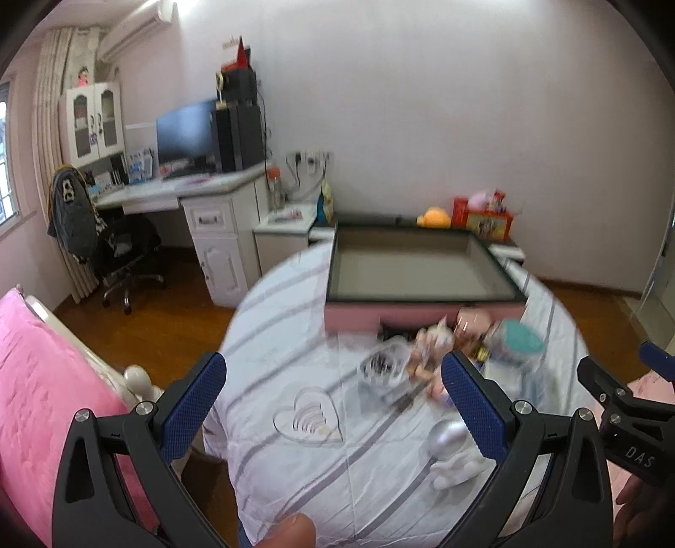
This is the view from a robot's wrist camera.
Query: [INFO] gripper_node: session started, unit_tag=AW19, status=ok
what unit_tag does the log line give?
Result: AW19
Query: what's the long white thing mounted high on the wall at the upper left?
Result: It's a wall-mounted air conditioner.
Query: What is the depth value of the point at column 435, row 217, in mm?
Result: 1201 millimetres
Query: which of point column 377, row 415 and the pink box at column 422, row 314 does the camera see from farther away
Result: the pink box at column 422, row 314
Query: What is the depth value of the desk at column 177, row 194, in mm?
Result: 1081 millimetres
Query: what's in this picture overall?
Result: A bedroom seen past black gripper jaws, with an open pink-sided box and a pile of small items on a white striped cloth, and a desk with a monitor in the back.
